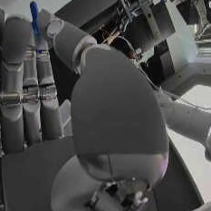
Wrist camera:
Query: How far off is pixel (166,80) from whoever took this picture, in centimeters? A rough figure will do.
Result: about 340 centimeters
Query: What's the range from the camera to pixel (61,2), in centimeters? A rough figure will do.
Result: about 17 centimeters
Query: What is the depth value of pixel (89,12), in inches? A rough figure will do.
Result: about 16 inches
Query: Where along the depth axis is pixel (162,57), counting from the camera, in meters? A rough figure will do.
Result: about 3.35 meters
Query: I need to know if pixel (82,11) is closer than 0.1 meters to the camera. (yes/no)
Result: no
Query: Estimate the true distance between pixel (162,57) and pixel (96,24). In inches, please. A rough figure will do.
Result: about 109 inches
